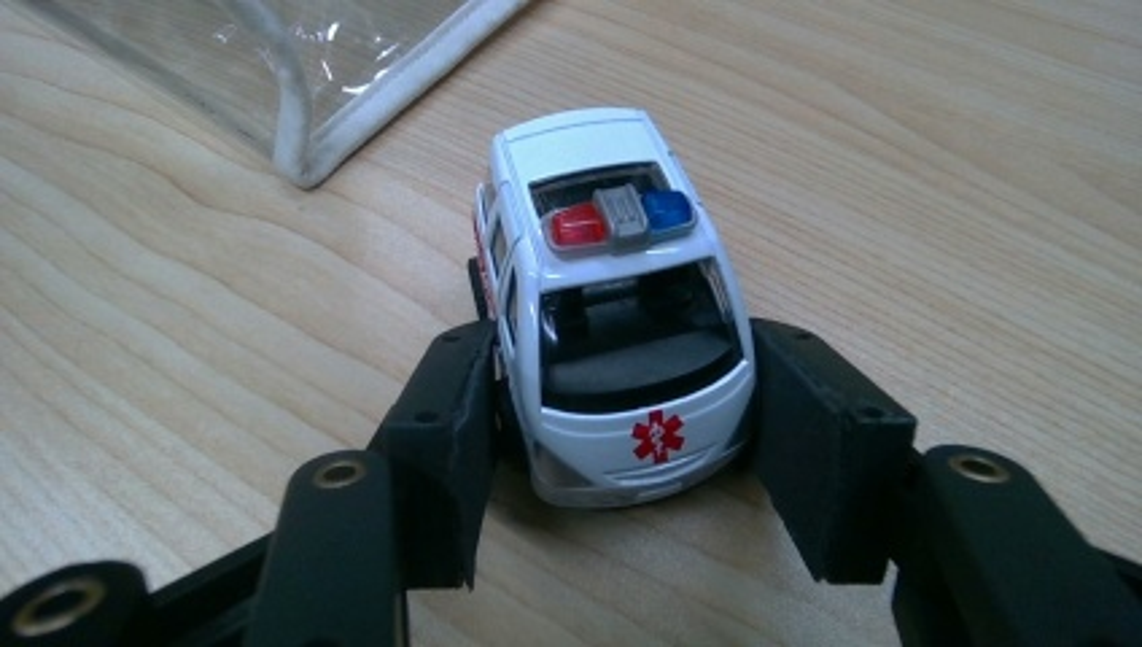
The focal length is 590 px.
[INFO] the small white toy ambulance measured length (cm): 6.0
[INFO] camera range to the small white toy ambulance (cm): 8.6
[INFO] the small white toy ambulance grasp width (cm): 3.4
